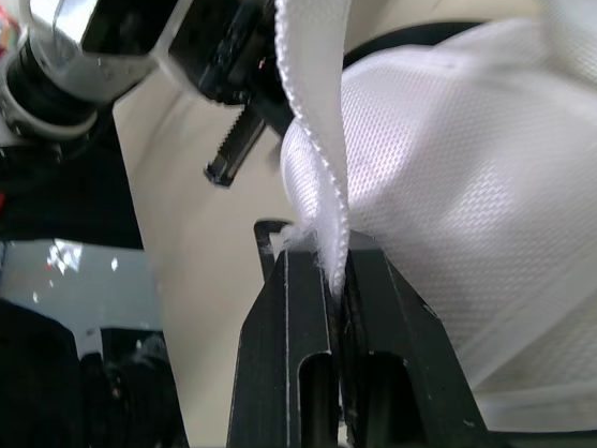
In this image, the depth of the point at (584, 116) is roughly 8.3 cm.
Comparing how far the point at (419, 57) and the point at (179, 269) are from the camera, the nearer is the point at (419, 57).
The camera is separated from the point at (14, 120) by 25.5 cm.
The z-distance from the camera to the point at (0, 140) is 26.0 cm.
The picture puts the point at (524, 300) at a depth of 7.7 cm.
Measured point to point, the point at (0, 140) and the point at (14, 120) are 1.8 cm apart.
